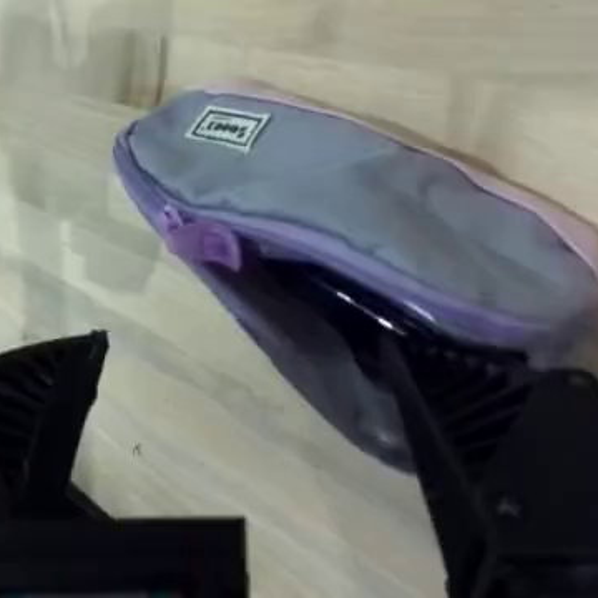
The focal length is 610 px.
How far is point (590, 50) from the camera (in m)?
0.230
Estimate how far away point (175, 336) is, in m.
0.388
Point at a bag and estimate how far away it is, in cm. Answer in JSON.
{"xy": [318, 215], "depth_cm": 21.1}
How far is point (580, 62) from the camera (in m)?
0.233
